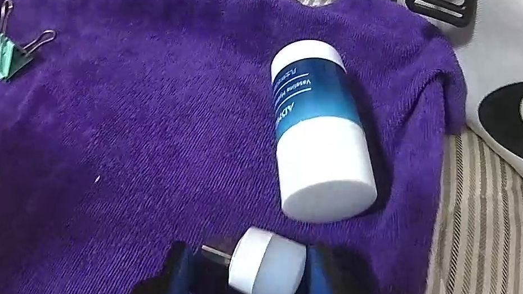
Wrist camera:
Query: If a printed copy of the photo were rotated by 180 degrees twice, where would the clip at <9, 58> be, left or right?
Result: left
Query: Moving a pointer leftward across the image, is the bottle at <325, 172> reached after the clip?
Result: no
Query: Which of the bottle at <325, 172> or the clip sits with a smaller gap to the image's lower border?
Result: the bottle
